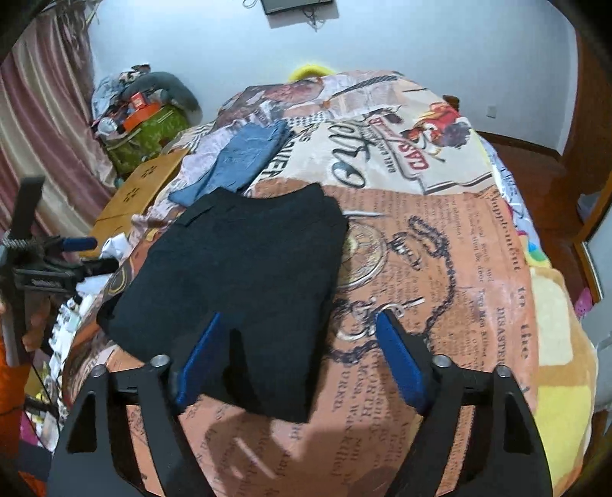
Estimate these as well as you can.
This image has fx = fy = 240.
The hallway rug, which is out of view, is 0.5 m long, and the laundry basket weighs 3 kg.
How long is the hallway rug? The hallway rug is 0.5 m long.
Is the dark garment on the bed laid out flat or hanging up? It is laid out flat on the bed.
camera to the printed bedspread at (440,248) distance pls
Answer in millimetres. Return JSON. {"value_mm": 265}
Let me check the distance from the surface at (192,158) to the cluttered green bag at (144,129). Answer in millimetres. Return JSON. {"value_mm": 1019}
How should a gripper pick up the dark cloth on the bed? Pinch it gently by an edge or corner and lift slowly so the bedding underneath isn't pulled along.
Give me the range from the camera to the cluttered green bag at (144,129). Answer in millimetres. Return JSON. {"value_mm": 1134}
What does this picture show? A gripper with blue-padded fingers reaches over a bed with a printed cover, where a dark garment and a piece of denim lie, with clutter along the left side of the room.
